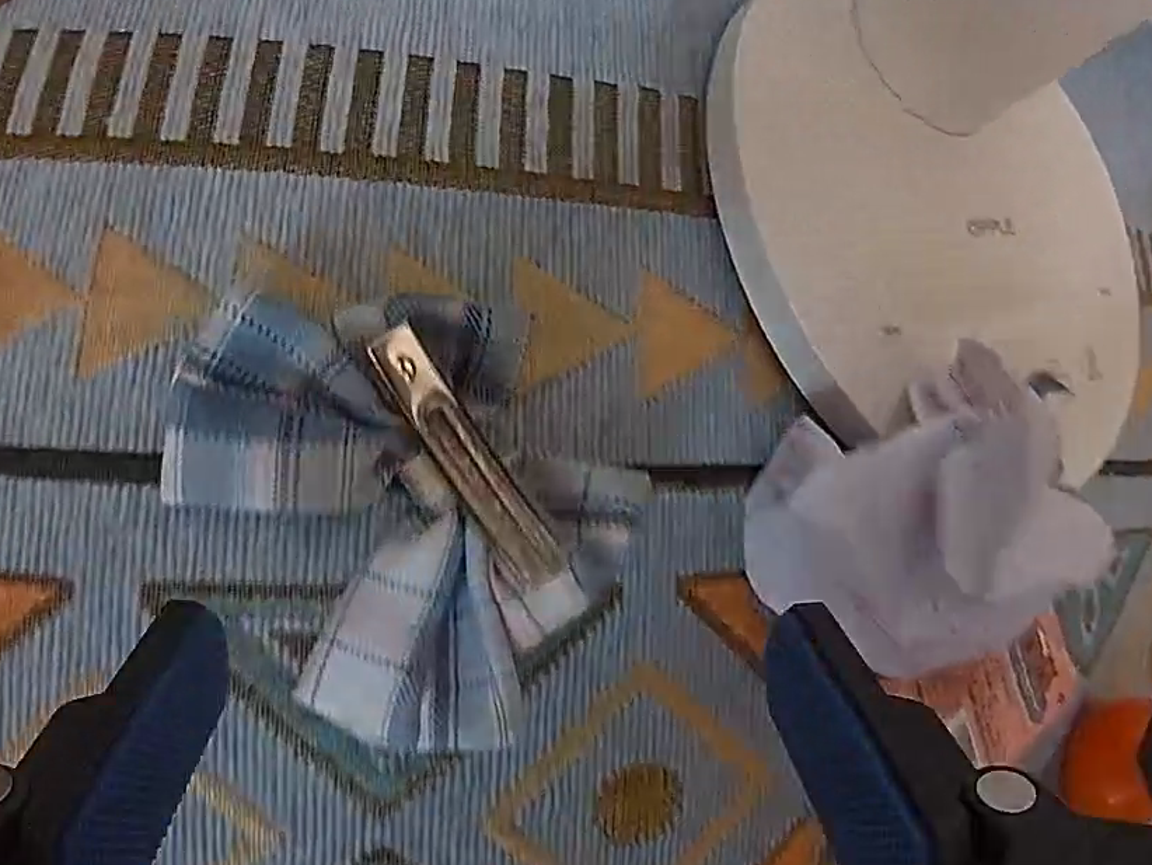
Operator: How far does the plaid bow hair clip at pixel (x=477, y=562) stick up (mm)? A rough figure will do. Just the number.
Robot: 17
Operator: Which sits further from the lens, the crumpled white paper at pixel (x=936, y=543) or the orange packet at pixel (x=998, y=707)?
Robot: orange packet
